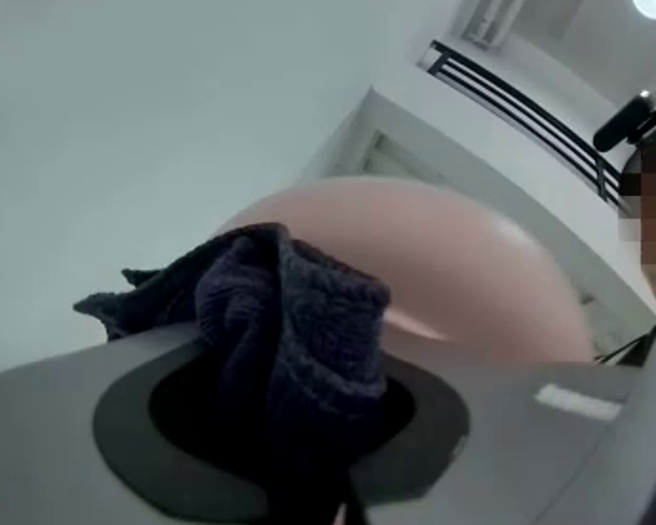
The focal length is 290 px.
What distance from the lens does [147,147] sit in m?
0.401

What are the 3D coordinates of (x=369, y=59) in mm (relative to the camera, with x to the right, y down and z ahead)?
(207, -815, 1000)

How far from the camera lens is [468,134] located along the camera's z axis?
1.305 meters

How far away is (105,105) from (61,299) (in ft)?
1.462

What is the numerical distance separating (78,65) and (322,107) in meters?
0.847

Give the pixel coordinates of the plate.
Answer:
(472, 272)

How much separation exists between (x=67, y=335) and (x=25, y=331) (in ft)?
0.505

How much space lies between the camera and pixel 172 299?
103 millimetres

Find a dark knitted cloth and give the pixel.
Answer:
(282, 330)

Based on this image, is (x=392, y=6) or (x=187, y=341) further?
(x=392, y=6)

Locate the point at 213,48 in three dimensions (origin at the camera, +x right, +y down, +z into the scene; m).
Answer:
(-0.181, -0.347, 0.358)

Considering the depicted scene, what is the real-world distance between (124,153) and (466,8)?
3472mm

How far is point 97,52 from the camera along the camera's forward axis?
20.9cm

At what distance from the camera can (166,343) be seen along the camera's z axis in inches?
3.31

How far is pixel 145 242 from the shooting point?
60.6cm

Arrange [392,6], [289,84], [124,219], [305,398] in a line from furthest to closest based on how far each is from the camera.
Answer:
[392,6], [289,84], [124,219], [305,398]

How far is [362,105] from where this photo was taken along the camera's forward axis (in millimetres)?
1331

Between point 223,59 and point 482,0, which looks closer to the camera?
point 223,59

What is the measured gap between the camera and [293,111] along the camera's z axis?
30.39 inches
